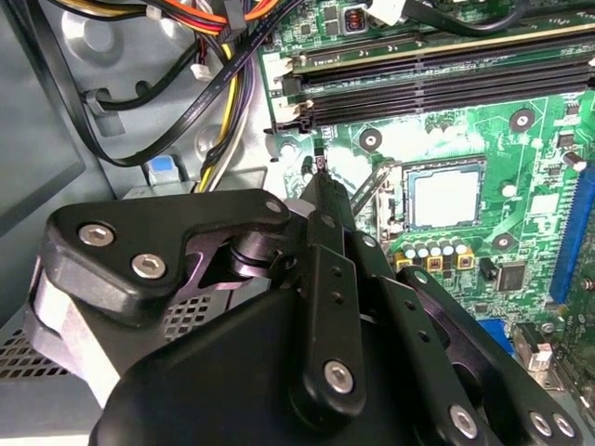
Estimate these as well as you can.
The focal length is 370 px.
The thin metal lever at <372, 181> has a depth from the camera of 0.203m.
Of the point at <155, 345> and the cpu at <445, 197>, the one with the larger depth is the cpu at <445, 197>.
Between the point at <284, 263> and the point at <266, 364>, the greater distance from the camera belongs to the point at <284, 263>.
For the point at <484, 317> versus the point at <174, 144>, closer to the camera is the point at <174, 144>.
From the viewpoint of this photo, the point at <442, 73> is 0.172m away.
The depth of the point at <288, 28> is 0.166m.
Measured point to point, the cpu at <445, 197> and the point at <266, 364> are 0.164m apart.
